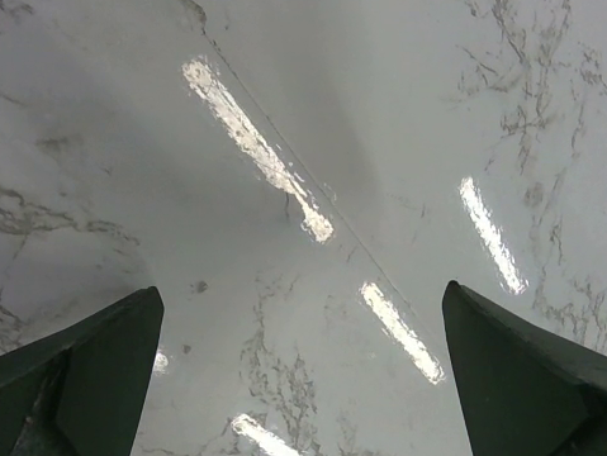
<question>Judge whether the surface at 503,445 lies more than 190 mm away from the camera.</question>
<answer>No</answer>
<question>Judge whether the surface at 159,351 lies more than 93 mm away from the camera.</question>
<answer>Yes</answer>
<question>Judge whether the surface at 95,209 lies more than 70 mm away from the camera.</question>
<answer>Yes</answer>
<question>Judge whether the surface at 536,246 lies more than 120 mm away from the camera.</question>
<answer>Yes</answer>
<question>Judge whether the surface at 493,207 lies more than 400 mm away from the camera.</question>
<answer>No</answer>
